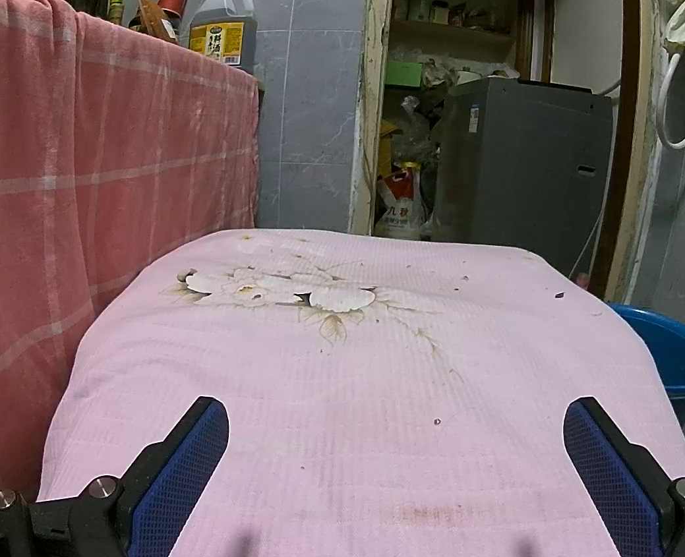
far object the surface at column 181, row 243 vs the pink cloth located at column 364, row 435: The surface at column 181, row 243
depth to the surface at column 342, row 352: 245 mm
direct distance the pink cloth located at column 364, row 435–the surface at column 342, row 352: 68 mm
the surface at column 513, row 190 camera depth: 1196 mm
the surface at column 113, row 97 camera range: 297 mm
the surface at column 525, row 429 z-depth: 182 mm
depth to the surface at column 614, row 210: 916 mm
